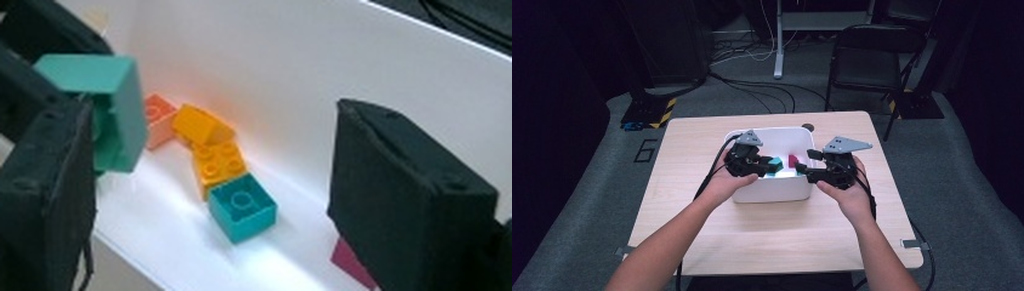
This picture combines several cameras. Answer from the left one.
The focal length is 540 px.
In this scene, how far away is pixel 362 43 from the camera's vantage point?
29.3 centimetres

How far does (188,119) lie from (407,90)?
0.502 ft

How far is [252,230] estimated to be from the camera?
34.2 cm

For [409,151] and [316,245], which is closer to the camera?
[409,151]

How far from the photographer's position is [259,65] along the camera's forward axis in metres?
0.347

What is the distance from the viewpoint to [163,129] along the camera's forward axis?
384 mm

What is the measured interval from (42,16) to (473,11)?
178.5 cm

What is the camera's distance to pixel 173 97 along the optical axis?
0.400 meters

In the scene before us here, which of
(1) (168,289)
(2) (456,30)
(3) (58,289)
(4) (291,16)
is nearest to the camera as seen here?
(3) (58,289)

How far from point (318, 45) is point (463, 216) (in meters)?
0.245

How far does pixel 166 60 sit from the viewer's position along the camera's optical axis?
0.381m

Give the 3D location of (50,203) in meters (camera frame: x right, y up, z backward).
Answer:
(-0.026, -0.007, -0.066)

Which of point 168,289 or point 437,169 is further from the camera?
point 168,289

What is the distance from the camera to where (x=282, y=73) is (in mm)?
339

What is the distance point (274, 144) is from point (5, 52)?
252 millimetres

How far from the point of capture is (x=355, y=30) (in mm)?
292

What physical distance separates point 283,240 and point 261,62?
0.369 feet

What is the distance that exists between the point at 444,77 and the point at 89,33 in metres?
0.176

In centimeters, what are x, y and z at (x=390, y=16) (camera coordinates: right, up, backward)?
(6.5, 6.4, -27.4)

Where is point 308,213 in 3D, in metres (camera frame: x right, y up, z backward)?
(0.033, -0.043, -0.362)

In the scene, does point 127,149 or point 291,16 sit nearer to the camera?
point 127,149

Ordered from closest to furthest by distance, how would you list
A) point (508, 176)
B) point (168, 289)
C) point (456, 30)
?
point (168, 289)
point (508, 176)
point (456, 30)

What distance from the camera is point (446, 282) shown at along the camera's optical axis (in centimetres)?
8.0
